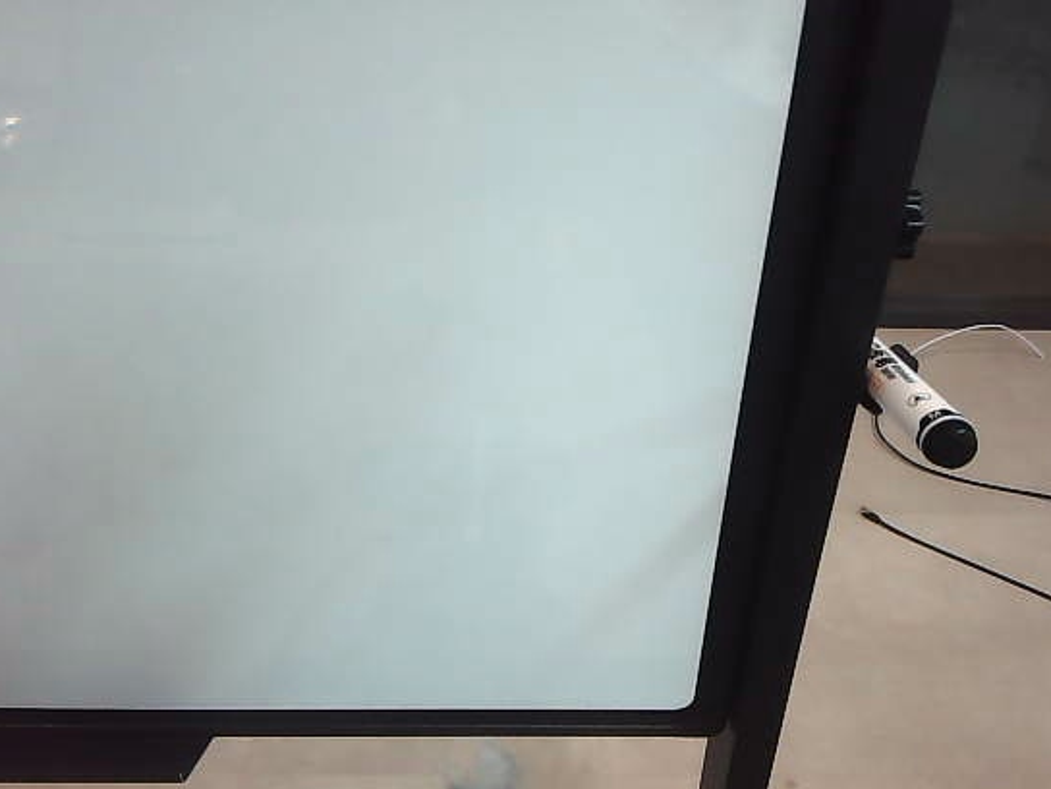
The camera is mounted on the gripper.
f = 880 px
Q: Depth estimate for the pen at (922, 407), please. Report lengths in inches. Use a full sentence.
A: The z-distance from the camera to the pen at (922, 407) is 10.3 inches.
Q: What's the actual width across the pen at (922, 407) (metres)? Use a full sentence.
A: For the pen at (922, 407), the width is 0.014 metres.
